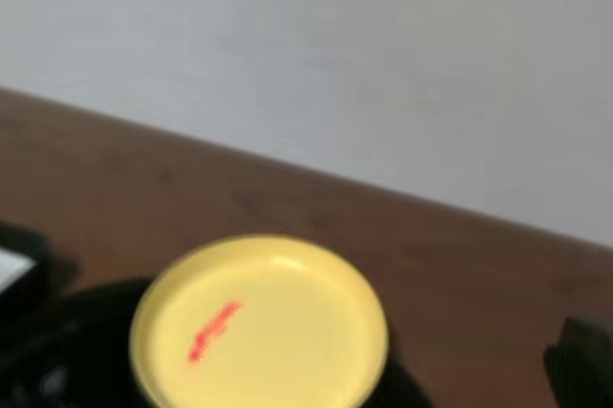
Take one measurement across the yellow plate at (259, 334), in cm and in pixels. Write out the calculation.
Actual size: about 18.2 cm
Edges: (130, 341), (385, 341)
Size in the image = 385 - 130 = 255 px
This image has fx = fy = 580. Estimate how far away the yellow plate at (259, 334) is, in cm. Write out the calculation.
Depth = focal length * actual size / size in the image = 580 * 18.2 / 255 = 41.4 cm
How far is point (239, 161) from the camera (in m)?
0.727
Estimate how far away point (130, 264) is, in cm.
53.9
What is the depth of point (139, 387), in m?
0.405
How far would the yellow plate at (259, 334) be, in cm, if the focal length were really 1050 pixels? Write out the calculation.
Depth = focal length * actual size / size in the image = 1050 * 18.2 / 255 = 74.9 cm
